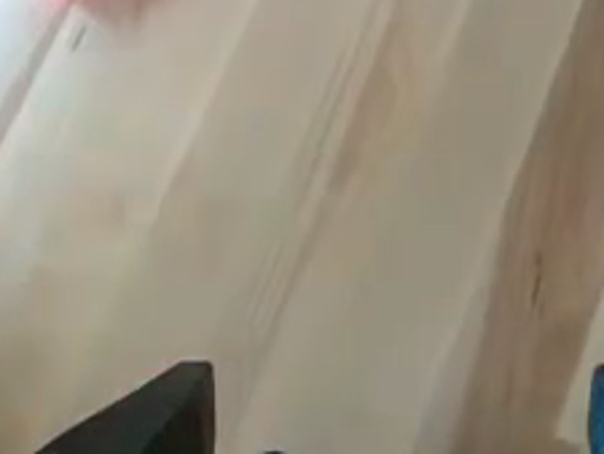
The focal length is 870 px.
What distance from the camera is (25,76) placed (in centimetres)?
41.0

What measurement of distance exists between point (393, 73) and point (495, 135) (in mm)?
51

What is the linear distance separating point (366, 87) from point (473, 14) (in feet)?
0.176

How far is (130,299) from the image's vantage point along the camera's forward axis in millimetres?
359

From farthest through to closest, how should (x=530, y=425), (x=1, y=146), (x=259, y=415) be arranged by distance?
(x=1, y=146), (x=259, y=415), (x=530, y=425)

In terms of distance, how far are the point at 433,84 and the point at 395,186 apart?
4.6 centimetres

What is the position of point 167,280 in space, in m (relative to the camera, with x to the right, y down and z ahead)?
(-0.054, 0.022, 0.358)

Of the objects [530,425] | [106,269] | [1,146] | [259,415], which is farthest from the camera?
[1,146]

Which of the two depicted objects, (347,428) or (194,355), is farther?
(194,355)

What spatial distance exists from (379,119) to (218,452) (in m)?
0.147

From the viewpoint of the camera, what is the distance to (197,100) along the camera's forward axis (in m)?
0.382

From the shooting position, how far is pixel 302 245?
0.347 metres

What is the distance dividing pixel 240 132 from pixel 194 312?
0.079m

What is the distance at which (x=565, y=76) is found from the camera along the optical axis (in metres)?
0.341

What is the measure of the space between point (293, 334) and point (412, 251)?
0.056 m

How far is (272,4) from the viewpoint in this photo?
1.275ft

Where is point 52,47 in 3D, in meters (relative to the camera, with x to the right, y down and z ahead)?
(-0.115, -0.083, 0.412)

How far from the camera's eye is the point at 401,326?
0.326 meters

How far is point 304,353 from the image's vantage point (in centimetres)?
33.2

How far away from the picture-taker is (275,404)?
32.9 centimetres

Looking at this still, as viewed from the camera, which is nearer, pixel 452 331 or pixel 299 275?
pixel 452 331

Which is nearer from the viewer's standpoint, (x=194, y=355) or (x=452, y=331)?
(x=452, y=331)

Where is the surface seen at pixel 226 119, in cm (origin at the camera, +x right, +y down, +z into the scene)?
(-3.2, -4.5, 37.5)
